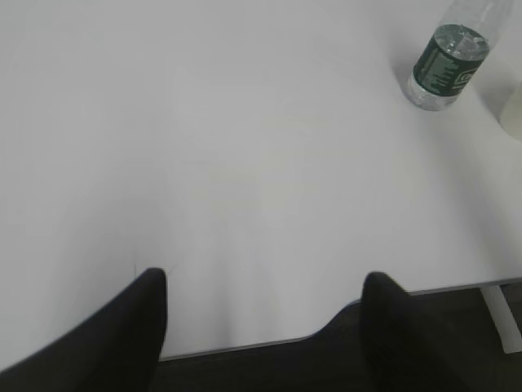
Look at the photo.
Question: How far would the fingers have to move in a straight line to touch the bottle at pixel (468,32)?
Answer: 36.5 cm

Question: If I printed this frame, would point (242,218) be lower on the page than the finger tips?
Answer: no

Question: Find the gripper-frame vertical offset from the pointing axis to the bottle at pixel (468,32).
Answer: up 6.8 cm

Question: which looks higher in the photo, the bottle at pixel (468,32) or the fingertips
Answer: the bottle at pixel (468,32)

